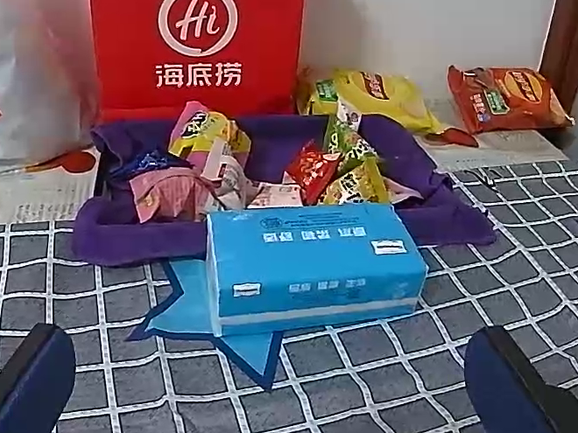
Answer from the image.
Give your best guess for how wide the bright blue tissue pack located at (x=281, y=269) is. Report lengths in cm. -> About 9 centimetres across.
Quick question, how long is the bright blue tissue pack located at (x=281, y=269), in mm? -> Looks like 157 millimetres.
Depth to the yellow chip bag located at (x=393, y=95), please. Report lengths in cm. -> It's about 68 centimetres away.
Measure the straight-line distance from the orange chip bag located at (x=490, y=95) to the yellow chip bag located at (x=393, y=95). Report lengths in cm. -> Around 16 centimetres.
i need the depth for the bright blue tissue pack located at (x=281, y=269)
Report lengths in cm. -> Estimated at 37 centimetres.
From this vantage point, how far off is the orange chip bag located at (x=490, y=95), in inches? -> About 28 inches from the camera.
